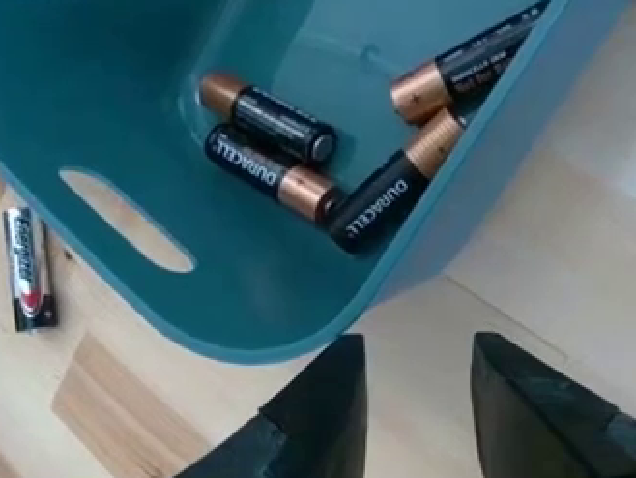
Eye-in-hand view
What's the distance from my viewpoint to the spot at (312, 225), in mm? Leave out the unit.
194
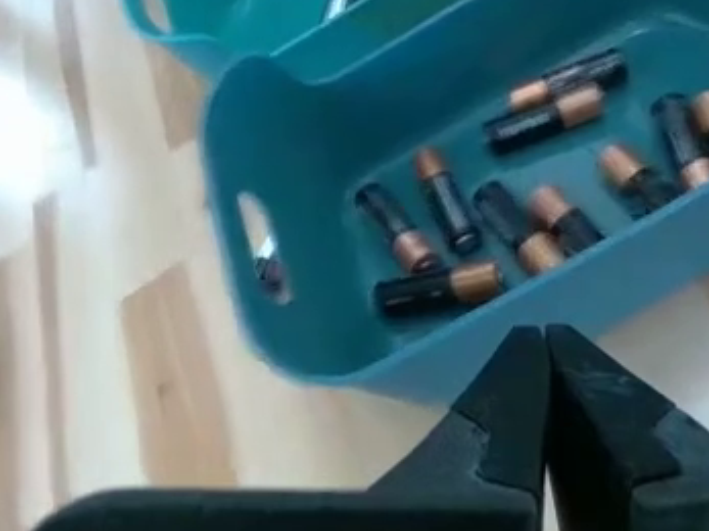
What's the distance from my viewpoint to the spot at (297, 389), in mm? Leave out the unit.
271
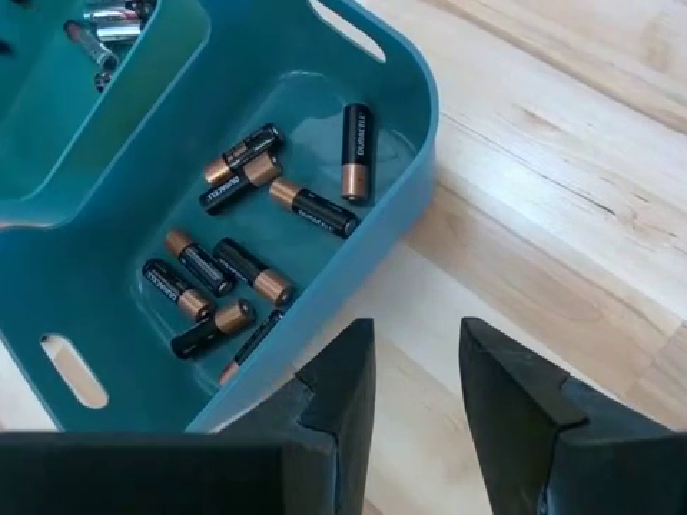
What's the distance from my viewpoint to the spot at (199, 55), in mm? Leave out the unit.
235
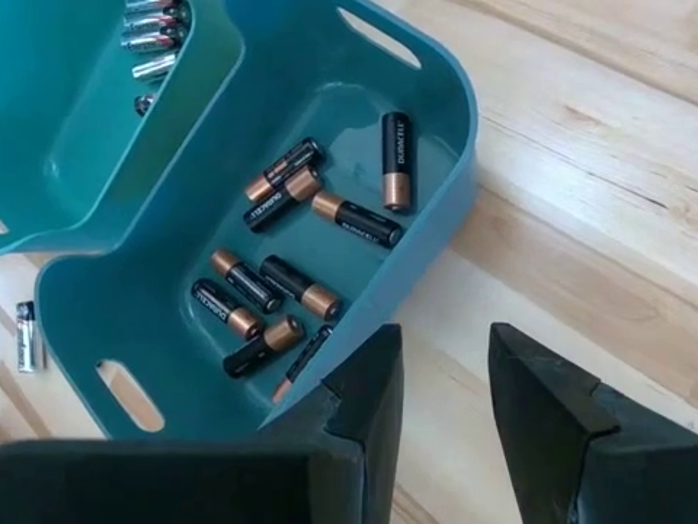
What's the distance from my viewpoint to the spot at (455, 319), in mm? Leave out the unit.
228
